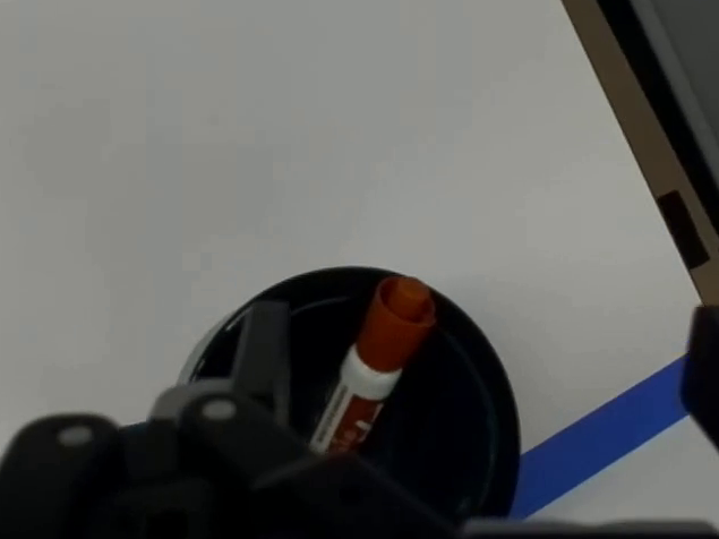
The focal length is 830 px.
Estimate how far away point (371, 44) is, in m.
0.348
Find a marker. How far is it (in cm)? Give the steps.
Pixel: (400, 321)
Edges: (346, 356), (397, 379)
Size in the image = √((397 − 346)² + (379 − 356)²) = 56 px
True size ≈ 1.6 cm
Distance from the camera = focal length × true size ÷ size in the image = 830 × 1.6 ÷ 56 = 23.7 cm
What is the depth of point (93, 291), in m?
0.312
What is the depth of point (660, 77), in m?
1.200
